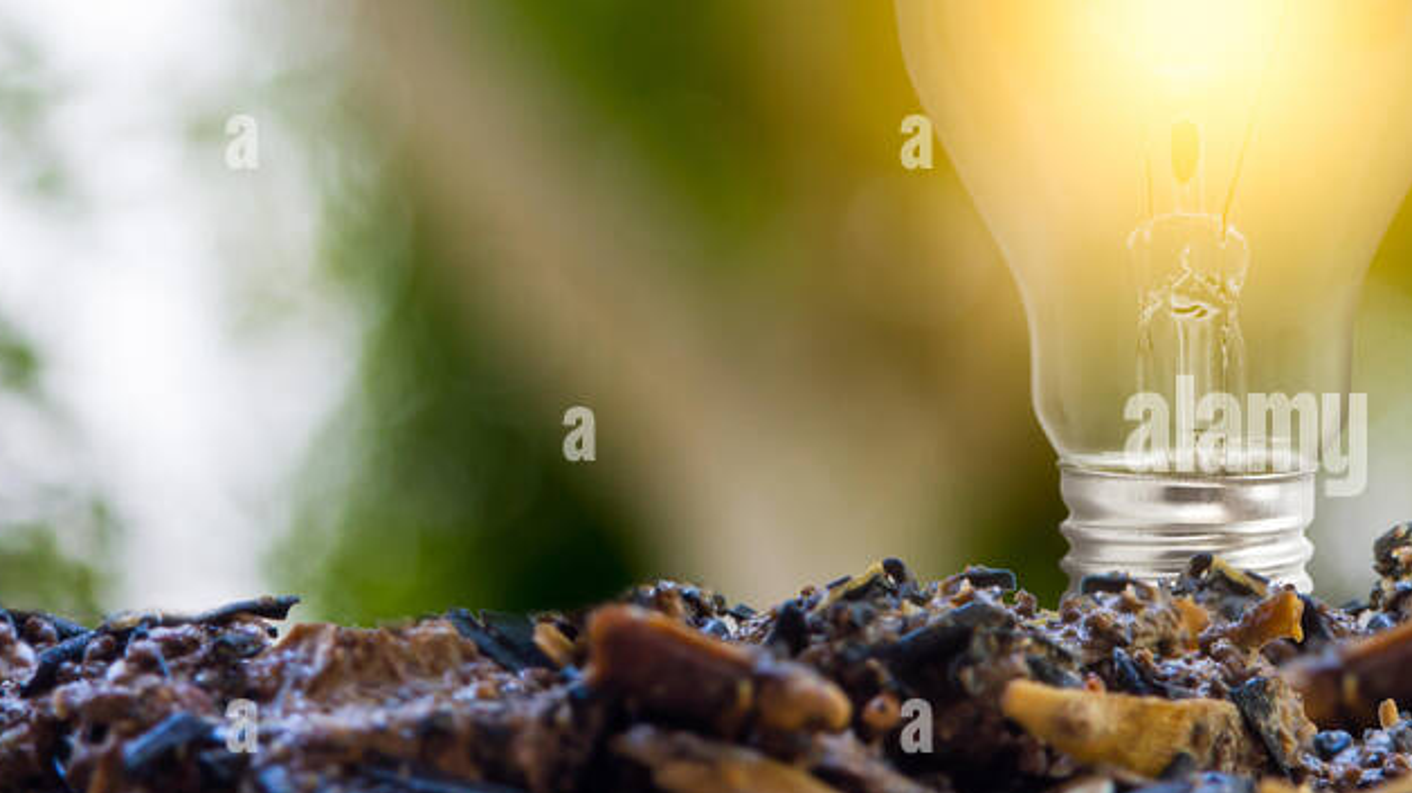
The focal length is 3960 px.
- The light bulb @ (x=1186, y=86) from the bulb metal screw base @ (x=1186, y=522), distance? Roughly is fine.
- 8cm.
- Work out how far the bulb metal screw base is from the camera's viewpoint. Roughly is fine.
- 40cm.
